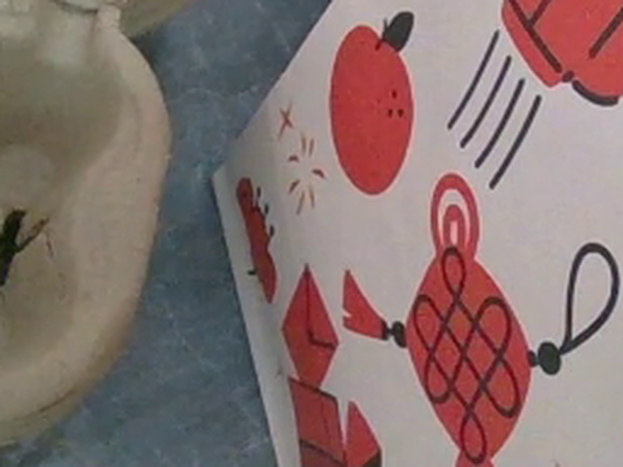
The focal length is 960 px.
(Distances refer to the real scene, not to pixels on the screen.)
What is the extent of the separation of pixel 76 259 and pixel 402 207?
2.93 inches

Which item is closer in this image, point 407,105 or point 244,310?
point 407,105

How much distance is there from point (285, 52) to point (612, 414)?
8.65 inches

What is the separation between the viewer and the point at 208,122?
12.41 inches

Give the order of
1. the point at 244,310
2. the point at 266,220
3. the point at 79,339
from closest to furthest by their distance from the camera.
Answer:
the point at 79,339 → the point at 266,220 → the point at 244,310

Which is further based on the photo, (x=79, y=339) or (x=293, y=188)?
(x=293, y=188)

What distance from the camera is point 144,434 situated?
0.275 m

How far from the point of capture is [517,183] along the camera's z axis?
0.158 m

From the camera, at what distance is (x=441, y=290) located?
0.181m

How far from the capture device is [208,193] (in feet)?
1.005

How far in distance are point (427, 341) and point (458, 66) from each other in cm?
5.4

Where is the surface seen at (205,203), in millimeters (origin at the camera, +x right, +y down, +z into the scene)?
(-32, -10, 305)

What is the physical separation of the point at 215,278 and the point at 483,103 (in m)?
0.149

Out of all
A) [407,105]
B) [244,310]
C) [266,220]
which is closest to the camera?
[407,105]

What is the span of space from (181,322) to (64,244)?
0.074 m

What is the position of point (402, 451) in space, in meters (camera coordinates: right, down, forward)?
(0.019, 0.045, 0.202)

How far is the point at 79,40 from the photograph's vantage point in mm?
238

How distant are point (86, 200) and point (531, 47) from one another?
0.113 m

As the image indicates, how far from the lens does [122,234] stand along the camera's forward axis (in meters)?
0.219

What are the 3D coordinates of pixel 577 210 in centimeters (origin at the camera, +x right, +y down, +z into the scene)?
(4.1, -0.4, 14.4)

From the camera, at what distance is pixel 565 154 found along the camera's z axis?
14.6cm

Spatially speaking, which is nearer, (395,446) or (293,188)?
(395,446)

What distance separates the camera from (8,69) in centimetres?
23.7
